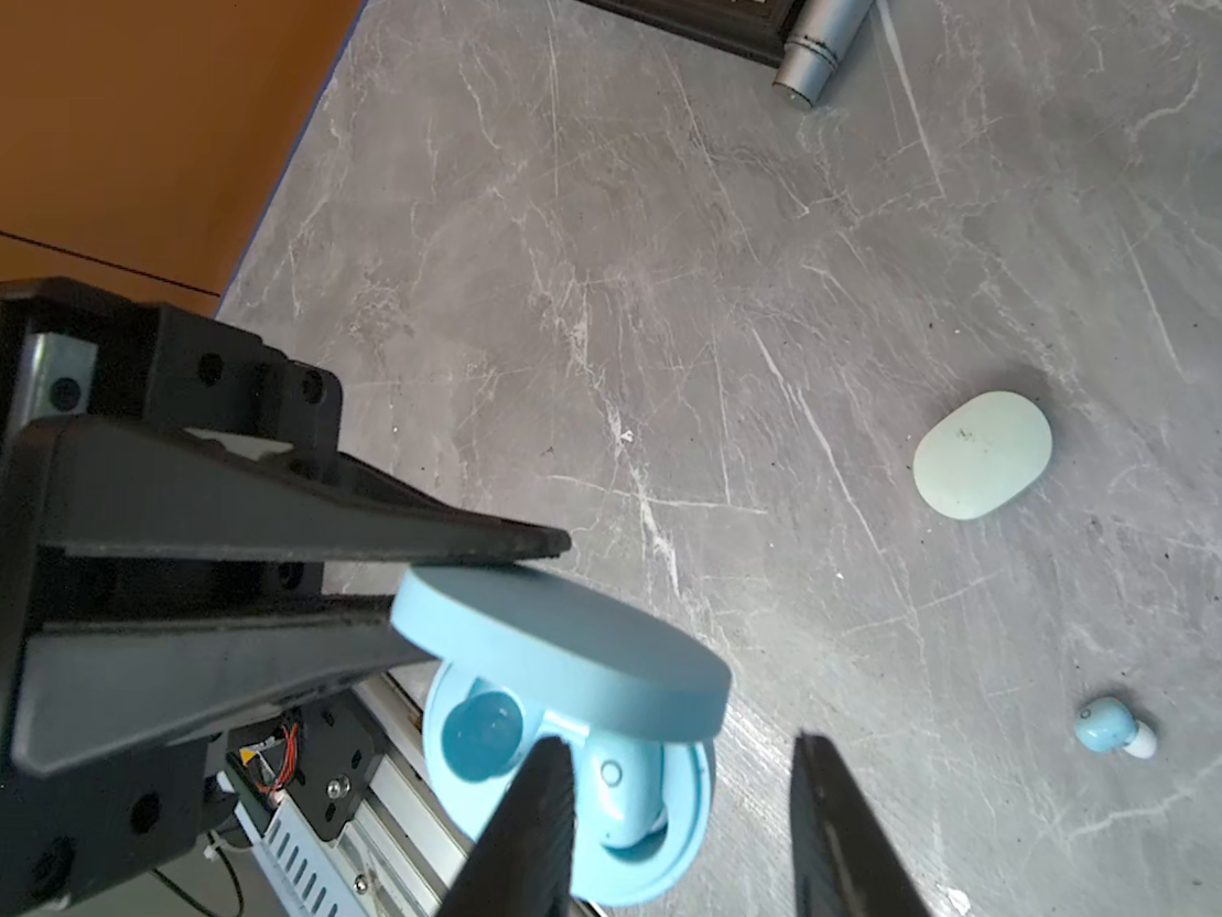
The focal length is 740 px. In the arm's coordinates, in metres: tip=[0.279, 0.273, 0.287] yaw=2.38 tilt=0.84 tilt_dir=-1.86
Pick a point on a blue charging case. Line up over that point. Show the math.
Blue charging case: at (568, 666)
Spot straight below the gripper: (720, 744)
Error right in the image ≈ -0.018 m
Error up in the image ≈ 0.010 m
Image right, in the arm's axes = (cos(yaw), sin(yaw)) = (cos(2.38), sin(2.38)) = (-0.724, 0.690)
Image up, in the arm's axes = (-sin(yaw), cos(yaw)) = (-0.690, -0.724)
Move = error right × image right + error up × image up = -0.018 × (-0.724, 0.690) + 0.010 × (-0.690, -0.724) = (0.006, -0.020) m
Target = tip + move = (0.279, 0.273) + (0.006, -0.020) = (0.285, 0.253) m
Distance to move = √(0.006² + (-0.020)²) = 0.021 m
Already lined up (within 0.02 m)? 0.021 ≥ 0.02, so no
